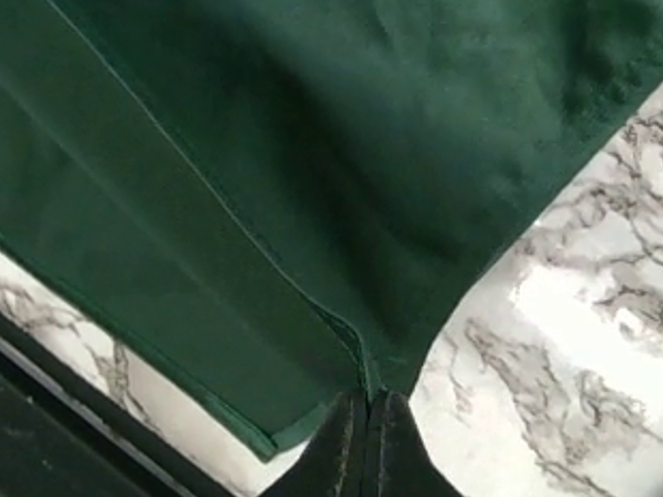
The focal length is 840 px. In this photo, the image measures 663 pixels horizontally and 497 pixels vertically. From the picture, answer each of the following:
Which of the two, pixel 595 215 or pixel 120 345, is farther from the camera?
pixel 120 345

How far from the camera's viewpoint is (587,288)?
261 mm

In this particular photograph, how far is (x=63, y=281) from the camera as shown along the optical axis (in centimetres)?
31.0

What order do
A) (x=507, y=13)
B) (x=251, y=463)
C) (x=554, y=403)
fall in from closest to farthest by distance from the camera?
(x=507, y=13) < (x=554, y=403) < (x=251, y=463)

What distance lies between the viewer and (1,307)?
0.322 metres

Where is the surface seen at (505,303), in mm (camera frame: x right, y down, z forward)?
(57, 18, 269)

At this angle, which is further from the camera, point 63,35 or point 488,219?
point 63,35

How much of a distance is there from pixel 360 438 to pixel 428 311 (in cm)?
16.4

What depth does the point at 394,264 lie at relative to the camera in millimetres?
282

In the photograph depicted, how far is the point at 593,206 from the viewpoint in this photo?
253mm

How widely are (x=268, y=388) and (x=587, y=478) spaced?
0.116 m

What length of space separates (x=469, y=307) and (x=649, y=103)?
84mm

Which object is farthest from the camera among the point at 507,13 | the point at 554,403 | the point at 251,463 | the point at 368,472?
the point at 251,463

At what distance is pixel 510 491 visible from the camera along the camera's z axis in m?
0.289

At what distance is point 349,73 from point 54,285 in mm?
133

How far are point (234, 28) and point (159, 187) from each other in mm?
59

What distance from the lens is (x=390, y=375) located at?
0.289 meters

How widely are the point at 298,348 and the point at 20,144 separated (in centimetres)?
11.8

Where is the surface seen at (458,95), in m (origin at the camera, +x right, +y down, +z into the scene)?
(0.039, -0.046, 0.257)

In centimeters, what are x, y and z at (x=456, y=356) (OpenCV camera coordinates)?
(4.2, 3.6, 27.9)

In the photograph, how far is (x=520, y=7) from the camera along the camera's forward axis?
0.245m

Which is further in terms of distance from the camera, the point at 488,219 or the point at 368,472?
the point at 488,219

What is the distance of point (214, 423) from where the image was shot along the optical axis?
312 mm
